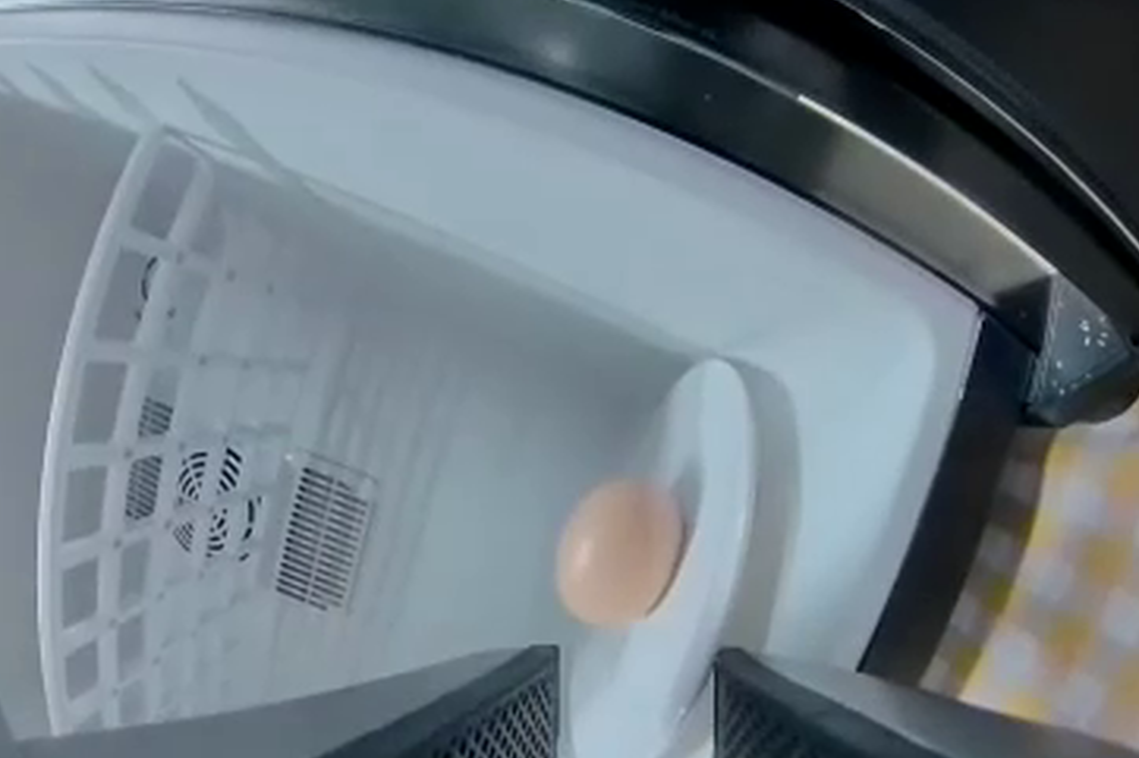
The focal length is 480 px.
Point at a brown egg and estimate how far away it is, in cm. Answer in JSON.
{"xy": [624, 536], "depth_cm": 14.6}
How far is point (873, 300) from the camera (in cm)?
8.6
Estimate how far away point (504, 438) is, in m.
0.269
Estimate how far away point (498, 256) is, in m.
0.138
